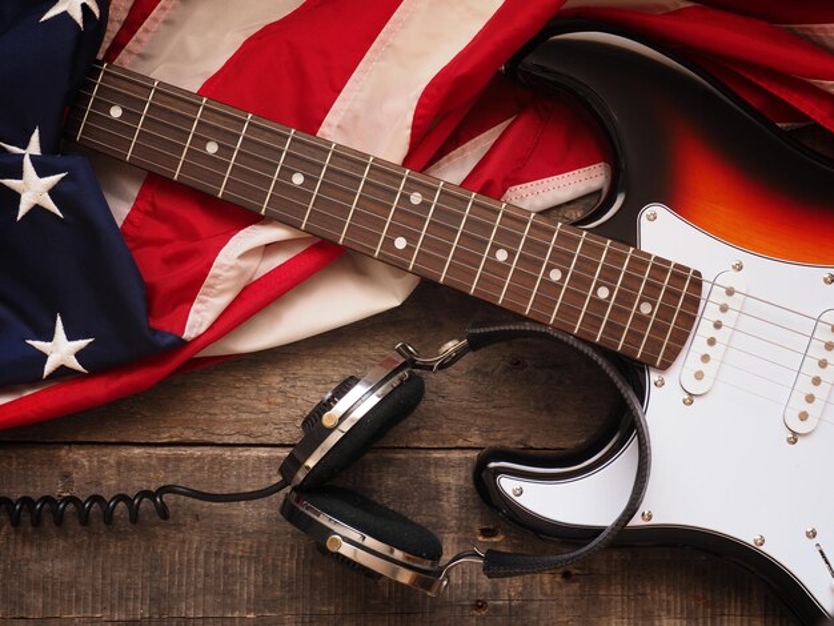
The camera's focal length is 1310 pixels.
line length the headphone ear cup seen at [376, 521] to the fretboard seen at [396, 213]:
6.4 inches.
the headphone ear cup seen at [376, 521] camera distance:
27.0 inches.
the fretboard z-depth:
27.7 inches.
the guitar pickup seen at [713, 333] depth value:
27.9 inches.
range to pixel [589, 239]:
27.6 inches.
